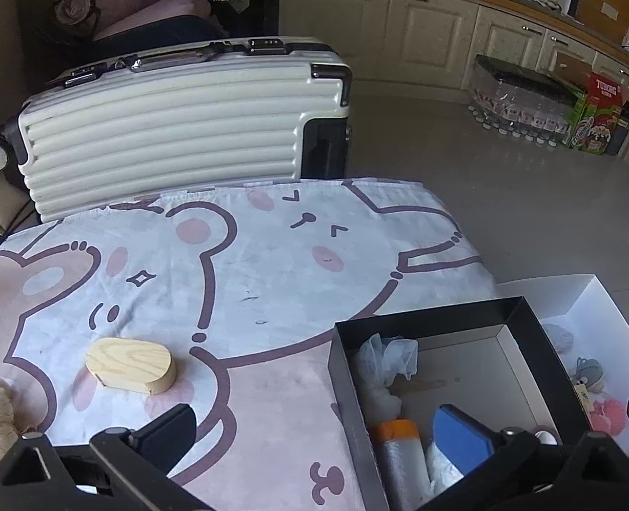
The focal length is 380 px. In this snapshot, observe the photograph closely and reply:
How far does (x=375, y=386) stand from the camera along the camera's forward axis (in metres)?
0.291

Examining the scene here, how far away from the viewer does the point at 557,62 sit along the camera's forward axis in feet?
4.111

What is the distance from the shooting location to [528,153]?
1.152 metres

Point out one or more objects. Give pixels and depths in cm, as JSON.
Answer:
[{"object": "wooden oval box", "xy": [130, 364], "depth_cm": 30.3}, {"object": "orange-capped silver tube", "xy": [397, 452], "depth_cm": 24.8}, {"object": "white suitcase", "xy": [182, 119], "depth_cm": 45.0}, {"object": "bear-print cloth", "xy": [264, 264], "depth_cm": 42.9}]

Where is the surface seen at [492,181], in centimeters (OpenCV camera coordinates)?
(48.4, -21.6, 96.0)

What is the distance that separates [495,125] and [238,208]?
114.4 centimetres

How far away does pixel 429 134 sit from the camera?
1.127 meters

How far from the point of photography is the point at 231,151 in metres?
0.500

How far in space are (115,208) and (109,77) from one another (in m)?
0.188

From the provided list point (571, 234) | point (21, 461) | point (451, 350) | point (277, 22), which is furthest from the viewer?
point (277, 22)

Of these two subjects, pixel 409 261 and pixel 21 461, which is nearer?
pixel 21 461

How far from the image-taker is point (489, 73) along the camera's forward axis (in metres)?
1.145

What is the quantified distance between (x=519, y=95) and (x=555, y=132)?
238 millimetres

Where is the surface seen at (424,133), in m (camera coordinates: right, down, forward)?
(0.340, -0.392, 1.125)

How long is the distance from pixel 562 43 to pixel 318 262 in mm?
1596

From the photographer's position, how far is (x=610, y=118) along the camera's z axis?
1204 millimetres

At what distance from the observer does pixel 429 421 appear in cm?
29.9

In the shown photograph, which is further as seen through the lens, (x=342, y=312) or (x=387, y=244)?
(x=387, y=244)
